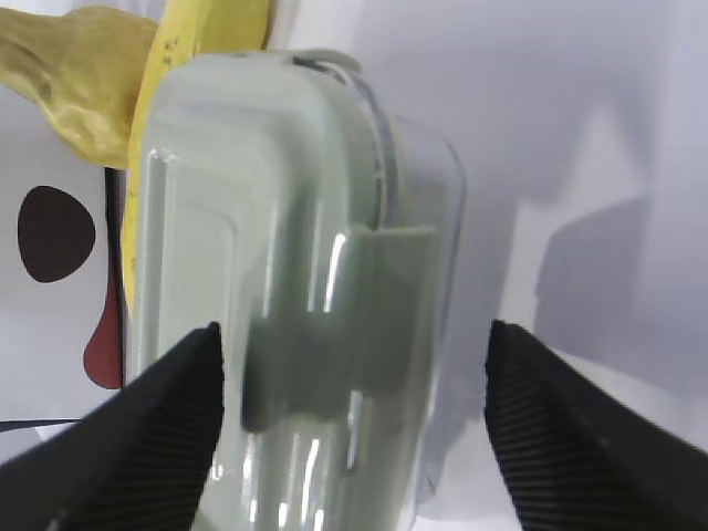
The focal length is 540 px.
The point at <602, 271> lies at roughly 4.9 in from the camera.
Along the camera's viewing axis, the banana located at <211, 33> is 7.9 in out.
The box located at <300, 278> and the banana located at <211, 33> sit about 5.1 in from each other.
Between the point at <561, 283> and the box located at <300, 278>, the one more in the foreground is the box located at <300, 278>.
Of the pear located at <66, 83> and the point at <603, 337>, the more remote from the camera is the pear located at <66, 83>.
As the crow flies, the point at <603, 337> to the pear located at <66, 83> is 9.0 in.
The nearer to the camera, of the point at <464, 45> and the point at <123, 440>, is the point at <123, 440>.
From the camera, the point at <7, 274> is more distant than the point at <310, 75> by 7.2 in.
